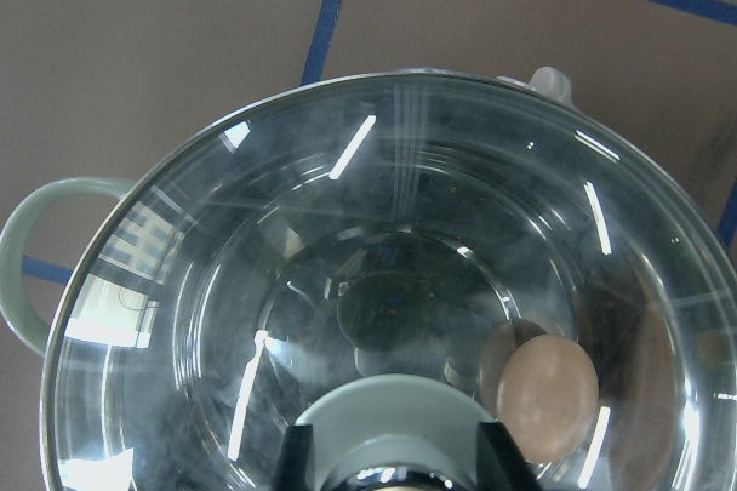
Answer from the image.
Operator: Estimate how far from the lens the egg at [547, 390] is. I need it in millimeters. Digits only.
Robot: 241
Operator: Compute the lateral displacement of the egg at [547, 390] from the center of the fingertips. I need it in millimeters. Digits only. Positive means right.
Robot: +72
